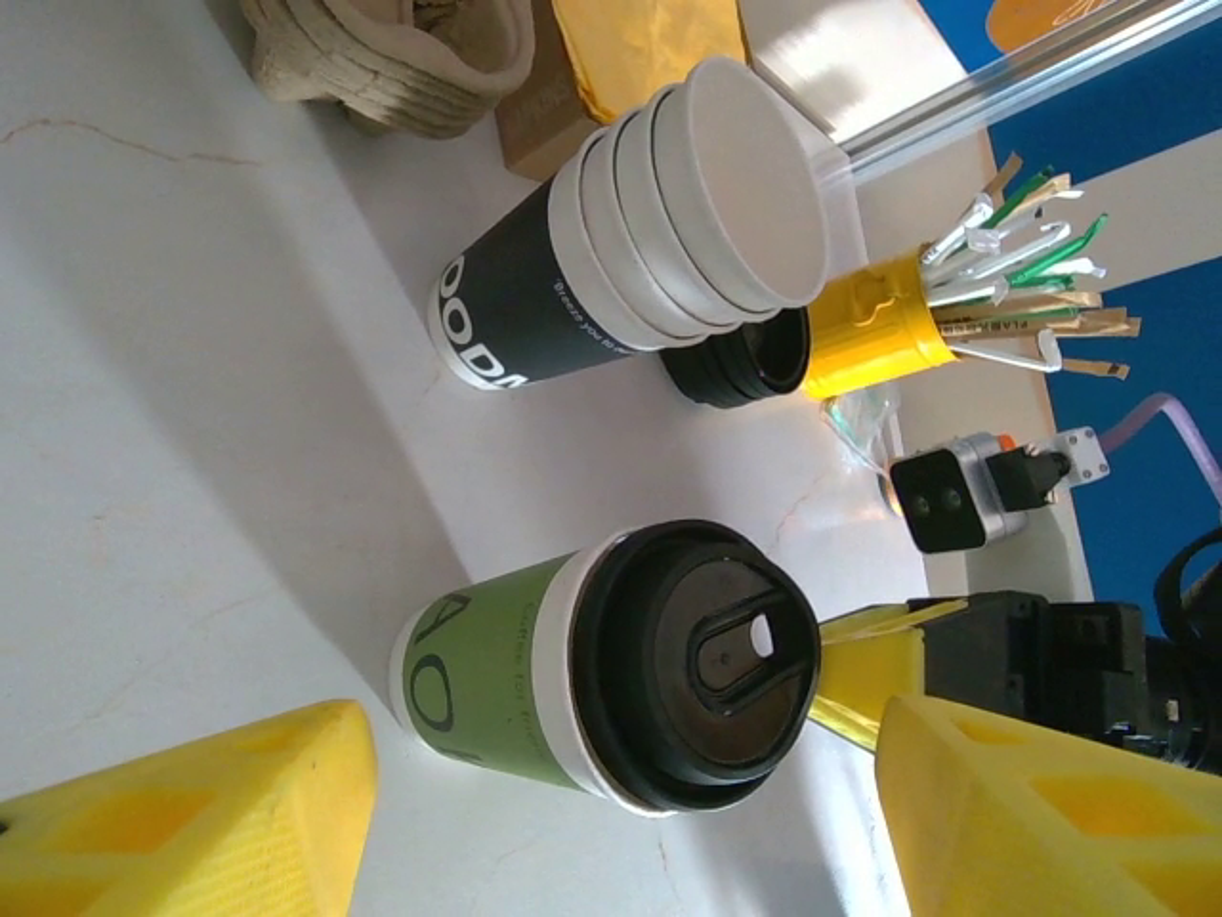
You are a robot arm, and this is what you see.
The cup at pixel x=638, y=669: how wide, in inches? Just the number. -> 3.1
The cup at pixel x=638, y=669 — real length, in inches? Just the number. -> 5.3
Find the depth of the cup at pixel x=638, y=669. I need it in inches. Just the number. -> 7.9
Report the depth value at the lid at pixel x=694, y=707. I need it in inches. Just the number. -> 8.3
